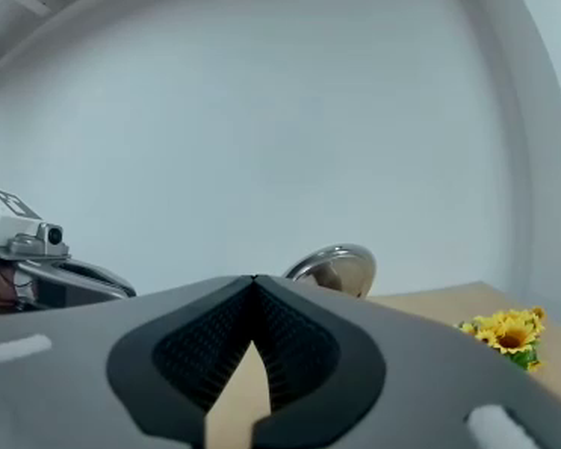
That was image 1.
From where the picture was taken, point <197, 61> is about 90.9 cm away.
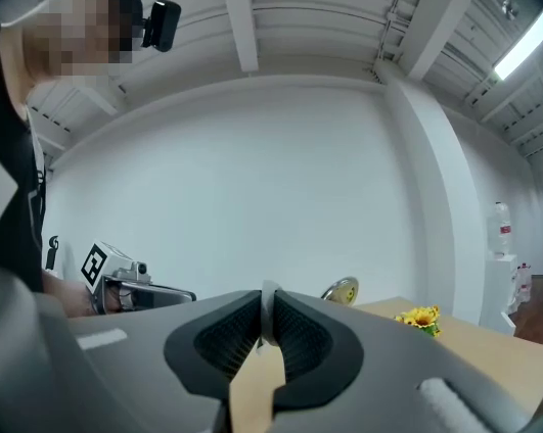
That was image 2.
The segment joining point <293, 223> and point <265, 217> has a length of 19.9 cm.
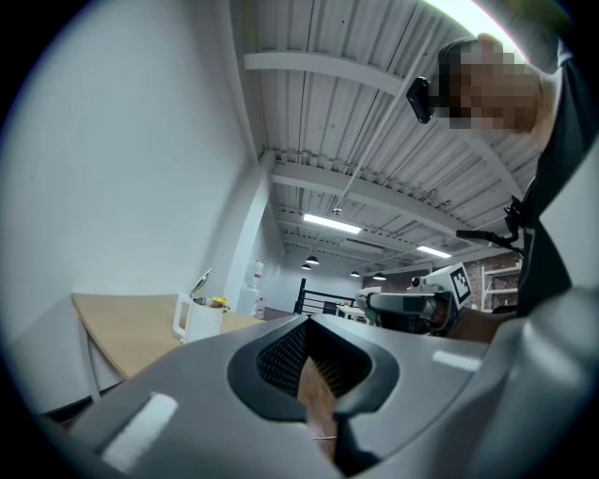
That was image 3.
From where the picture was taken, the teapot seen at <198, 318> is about 48.1 cm away.
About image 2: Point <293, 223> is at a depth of 102.6 cm.
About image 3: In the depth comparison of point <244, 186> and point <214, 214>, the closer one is point <214, 214>.
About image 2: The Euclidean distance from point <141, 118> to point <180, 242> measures 173.5 cm.
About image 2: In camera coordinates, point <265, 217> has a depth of 105.4 cm.
